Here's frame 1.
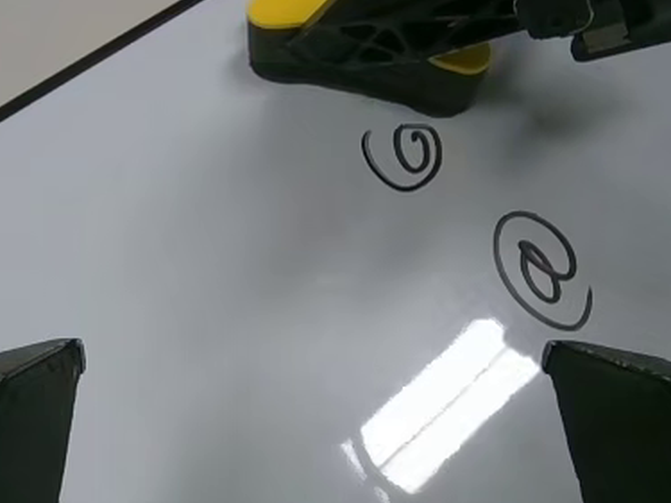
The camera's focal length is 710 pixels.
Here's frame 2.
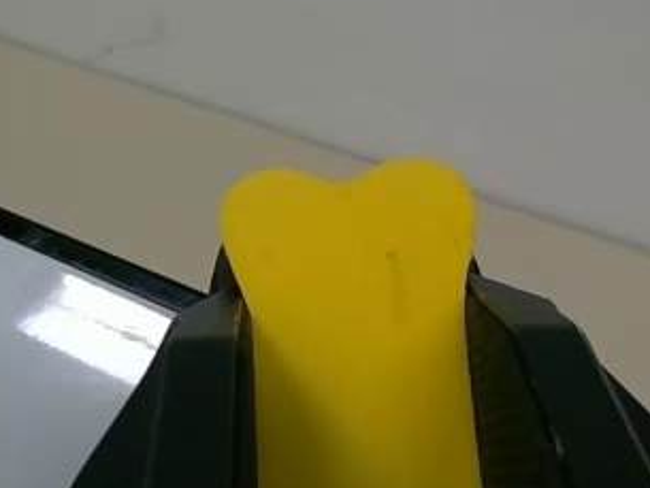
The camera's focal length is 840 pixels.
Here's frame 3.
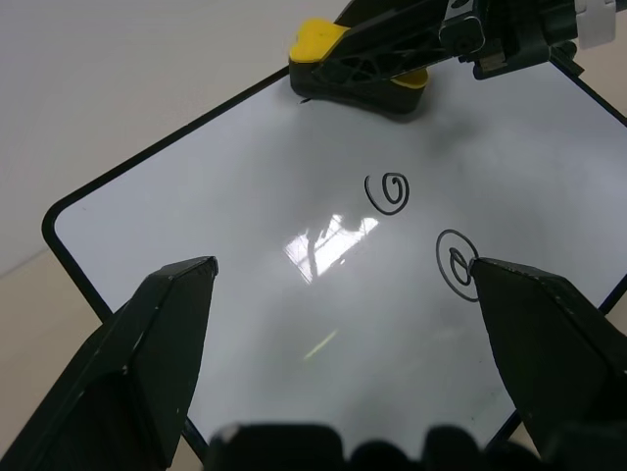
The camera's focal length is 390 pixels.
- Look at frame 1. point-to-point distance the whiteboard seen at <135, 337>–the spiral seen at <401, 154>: 9.5 centimeters.
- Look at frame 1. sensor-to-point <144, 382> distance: 16.8 centimeters.
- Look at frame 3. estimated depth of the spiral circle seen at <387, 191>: 18.6 centimeters.
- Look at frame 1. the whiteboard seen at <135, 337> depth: 17.3 centimeters.
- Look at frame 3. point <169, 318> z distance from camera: 7.3 centimeters.
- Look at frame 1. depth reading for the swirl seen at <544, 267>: 20.2 centimeters.
